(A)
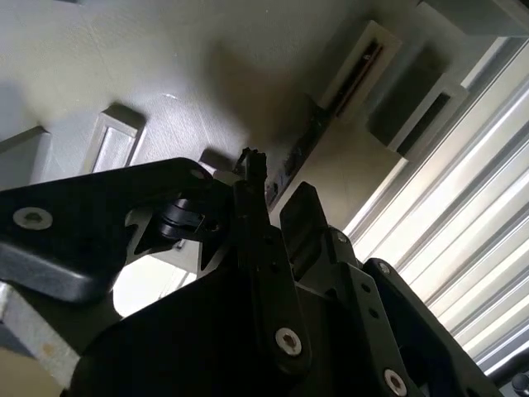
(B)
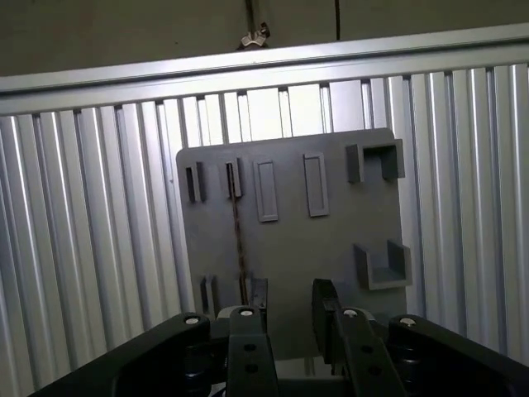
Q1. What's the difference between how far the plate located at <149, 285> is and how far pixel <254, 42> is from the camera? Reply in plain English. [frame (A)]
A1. The front-to-back separation from pixel <254, 42> back to the plate located at <149, 285> is 7.3 cm.

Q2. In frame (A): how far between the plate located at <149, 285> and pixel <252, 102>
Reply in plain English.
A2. Measured in 3D, the distance from the plate located at <149, 285> to pixel <252, 102> is 13.7 cm.

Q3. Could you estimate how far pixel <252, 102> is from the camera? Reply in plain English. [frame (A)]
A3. The range from the camera to pixel <252, 102> is 15.0 cm.

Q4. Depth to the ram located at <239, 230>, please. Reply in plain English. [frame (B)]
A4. The camera is separated from the ram located at <239, 230> by 31.1 cm.

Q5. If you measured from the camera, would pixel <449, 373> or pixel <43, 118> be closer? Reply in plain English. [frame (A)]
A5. Of pixel <449, 373> and pixel <43, 118>, the lower depth value goes to pixel <449, 373>.

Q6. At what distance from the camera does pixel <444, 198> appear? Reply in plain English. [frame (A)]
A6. The range from the camera to pixel <444, 198> is 18.7 cm.

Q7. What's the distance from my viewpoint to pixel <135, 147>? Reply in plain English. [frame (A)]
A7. Looking through the camera, pixel <135, 147> is about 15.6 cm away.

